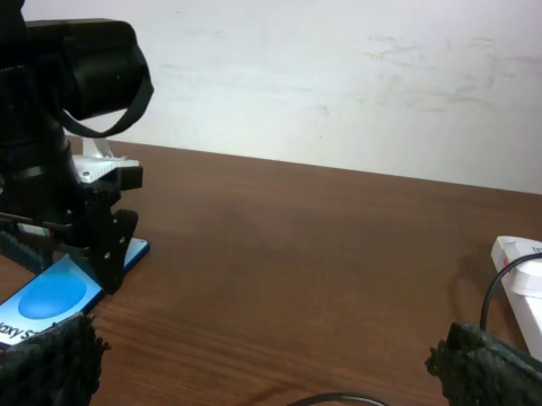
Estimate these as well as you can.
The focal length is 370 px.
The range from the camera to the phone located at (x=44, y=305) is 320 mm.
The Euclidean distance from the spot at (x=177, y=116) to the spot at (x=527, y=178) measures 579 mm.
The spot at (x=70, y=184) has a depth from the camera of 283 mm.
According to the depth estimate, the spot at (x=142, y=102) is 295 mm from the camera.
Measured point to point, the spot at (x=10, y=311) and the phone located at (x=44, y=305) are 26 mm apart.
